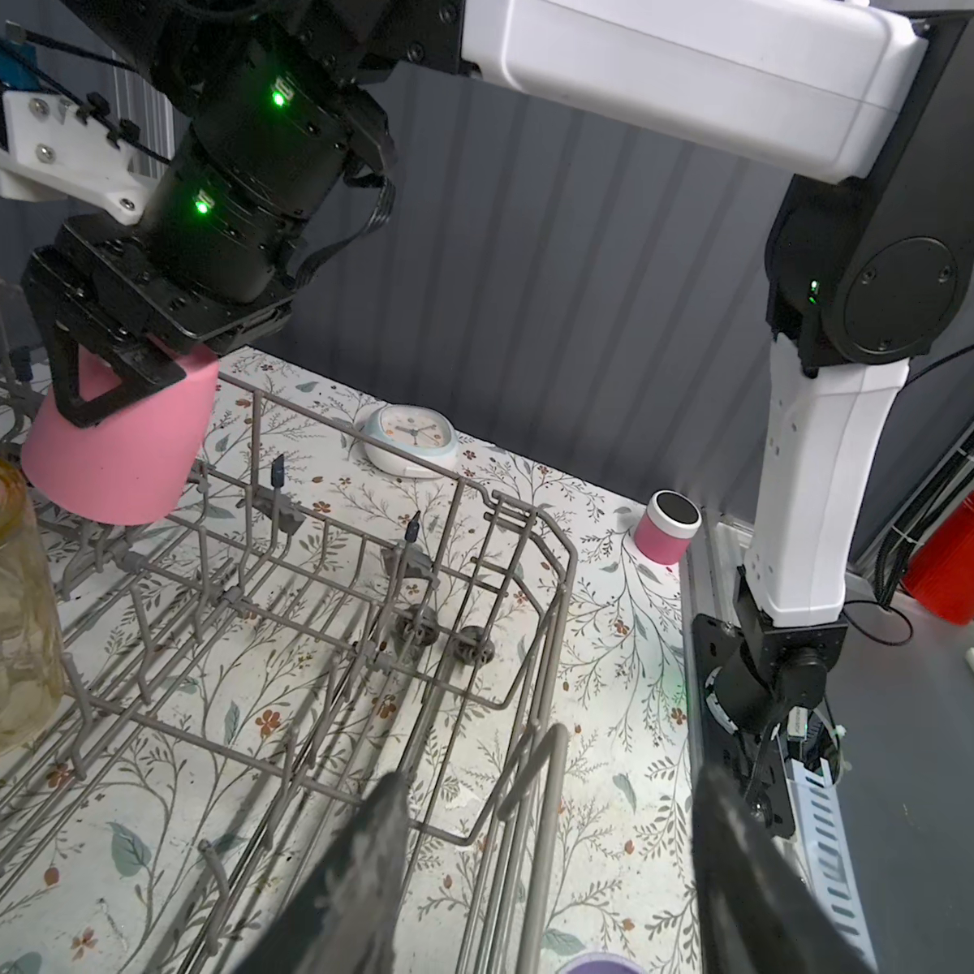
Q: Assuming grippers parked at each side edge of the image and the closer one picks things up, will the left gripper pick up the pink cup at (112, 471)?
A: Yes
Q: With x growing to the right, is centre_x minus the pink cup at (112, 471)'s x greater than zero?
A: Yes
